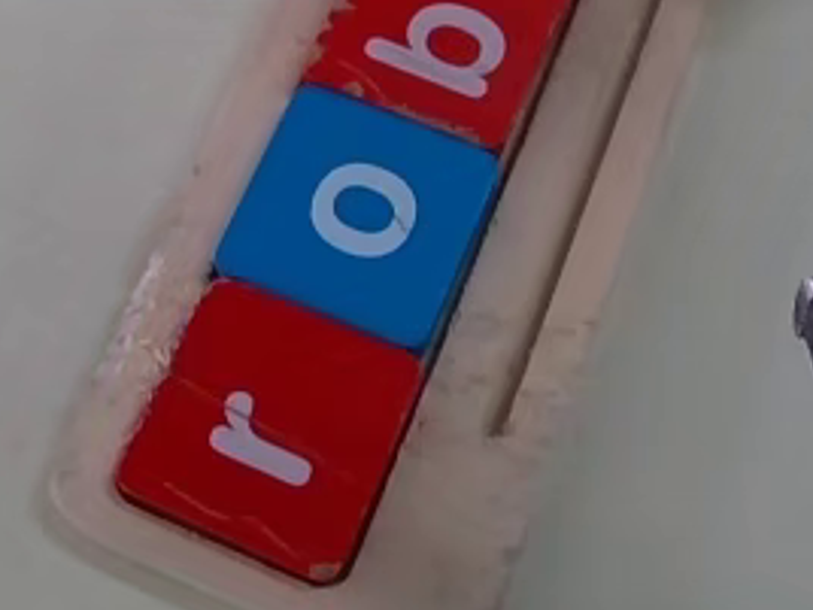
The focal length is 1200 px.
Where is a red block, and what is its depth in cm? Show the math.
Pixel: (262, 447)
Edge pixels: (222, 540), (323, 319)
Span in the image = √((323 − 222)² + (540 − 319)²) = 243 px
True span ≈ 3.2 cm
Depth = focal length × true span / span in the image = 1200 × 3.2 / 243 = 15.8 cm
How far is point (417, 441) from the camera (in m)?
0.16
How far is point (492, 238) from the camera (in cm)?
17.0
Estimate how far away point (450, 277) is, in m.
0.16
